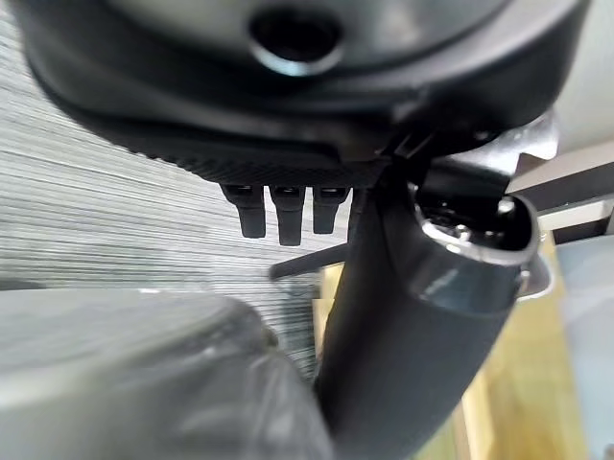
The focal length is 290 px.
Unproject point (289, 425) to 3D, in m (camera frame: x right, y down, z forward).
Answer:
(-0.010, 0.056, 0.088)

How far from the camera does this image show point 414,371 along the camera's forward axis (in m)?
0.07

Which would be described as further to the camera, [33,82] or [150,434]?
[33,82]

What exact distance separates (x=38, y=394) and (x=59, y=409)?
13 mm

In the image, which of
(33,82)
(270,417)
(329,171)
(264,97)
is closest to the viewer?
(264,97)

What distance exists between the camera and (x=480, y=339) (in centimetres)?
6.7

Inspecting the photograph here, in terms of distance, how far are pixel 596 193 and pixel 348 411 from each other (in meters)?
0.26

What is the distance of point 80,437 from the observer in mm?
111

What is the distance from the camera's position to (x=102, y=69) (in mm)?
46

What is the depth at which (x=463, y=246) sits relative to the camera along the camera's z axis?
54 millimetres

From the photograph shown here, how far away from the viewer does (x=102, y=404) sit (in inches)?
4.96

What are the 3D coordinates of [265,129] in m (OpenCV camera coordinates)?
(-0.011, -0.021, 0.055)

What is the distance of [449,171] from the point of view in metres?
0.06

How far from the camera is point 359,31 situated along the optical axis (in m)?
0.04

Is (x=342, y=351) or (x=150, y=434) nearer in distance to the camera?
(x=342, y=351)

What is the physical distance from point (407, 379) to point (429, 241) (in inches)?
1.62

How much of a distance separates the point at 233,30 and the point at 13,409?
0.529 ft

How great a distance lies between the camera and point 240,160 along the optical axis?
0.07 m

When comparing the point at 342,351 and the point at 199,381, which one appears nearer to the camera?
the point at 342,351

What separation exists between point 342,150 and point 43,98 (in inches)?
14.40

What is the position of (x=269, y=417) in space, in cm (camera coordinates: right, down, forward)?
(-1.9, 6.5, 10.8)

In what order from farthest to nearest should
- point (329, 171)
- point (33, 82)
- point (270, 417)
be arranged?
1. point (33, 82)
2. point (270, 417)
3. point (329, 171)

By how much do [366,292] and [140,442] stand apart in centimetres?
11.3
